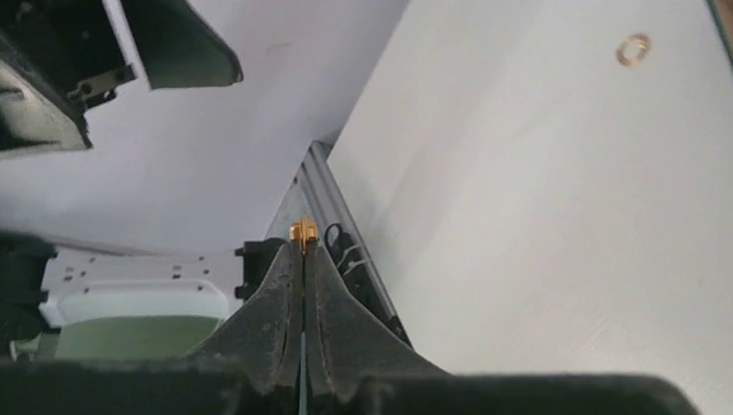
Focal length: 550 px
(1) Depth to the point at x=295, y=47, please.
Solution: 756 mm
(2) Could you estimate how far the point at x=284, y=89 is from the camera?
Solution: 792 mm
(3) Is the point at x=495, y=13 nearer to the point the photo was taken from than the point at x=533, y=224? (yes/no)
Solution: no
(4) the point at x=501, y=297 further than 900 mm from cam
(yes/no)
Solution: no
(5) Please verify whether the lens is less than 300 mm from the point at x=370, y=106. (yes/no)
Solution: no
